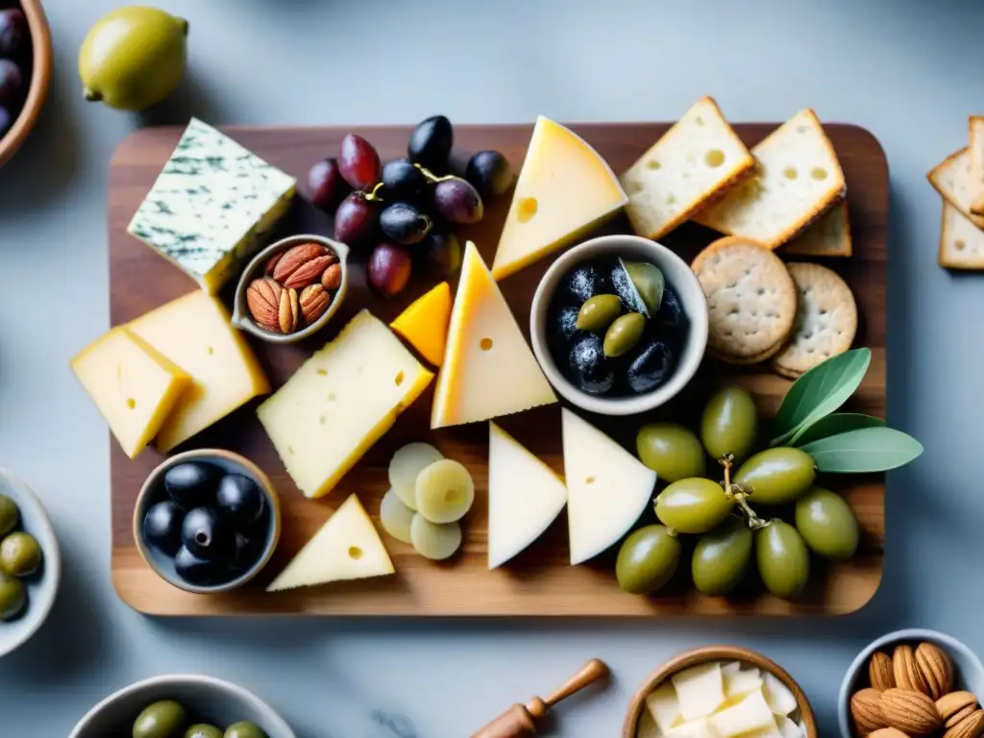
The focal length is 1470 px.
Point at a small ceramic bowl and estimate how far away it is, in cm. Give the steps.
Position in the image: (685, 296)
Opposite edges: (580, 406), (661, 245)
Size in the image = √((661 − 580)² + (406 − 245)²) = 180 px
Real size ≈ 8.5 cm
Distance = focal length × real size / size in the image = 1470 × 8.5 / 180 = 69.4 cm
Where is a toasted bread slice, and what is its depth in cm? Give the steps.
Position in the image: (782, 185)
Opposite edges: (731, 234), (827, 139)
Size in the image = √((827 − 731)² + (234 − 139)²) = 135 px
Real size ≈ 6.7 cm
Distance = focal length × real size / size in the image = 1470 × 6.7 / 135 = 73.0 cm
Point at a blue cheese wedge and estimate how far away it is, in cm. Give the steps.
Position in the image: (211, 207)
Opposite edges: (172, 261), (249, 152)
Size in the image = √((249 − 172)² + (261 − 152)²) = 133 px
Real size ≈ 6.6 cm
Distance = focal length × real size / size in the image = 1470 × 6.6 / 133 = 72.9 cm
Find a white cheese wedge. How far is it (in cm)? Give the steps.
Position in the image: (484, 356)
Opposite edges: (473, 243), (490, 418)
Size in the image = √((490 − 473)² + (418 − 243)²) = 176 px
Real size ≈ 8.6 cm
Distance = focal length × real size / size in the image = 1470 × 8.6 / 176 = 71.8 cm
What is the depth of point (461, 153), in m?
0.737
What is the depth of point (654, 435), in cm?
71.1
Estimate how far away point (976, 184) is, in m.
0.743
